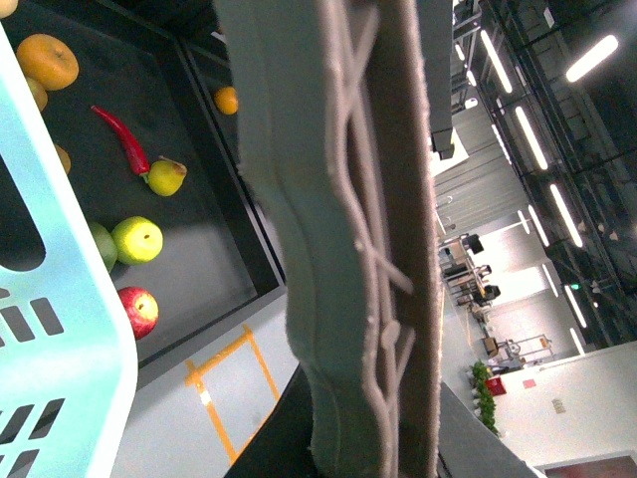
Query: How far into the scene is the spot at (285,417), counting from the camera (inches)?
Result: 2.6 in
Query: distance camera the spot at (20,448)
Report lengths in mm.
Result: 198 mm
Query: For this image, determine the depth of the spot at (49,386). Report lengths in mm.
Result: 219 mm
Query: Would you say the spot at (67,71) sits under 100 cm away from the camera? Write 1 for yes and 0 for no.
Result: 1
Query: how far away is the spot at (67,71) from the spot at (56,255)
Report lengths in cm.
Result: 56.8 cm
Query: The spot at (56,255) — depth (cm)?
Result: 21.0 cm
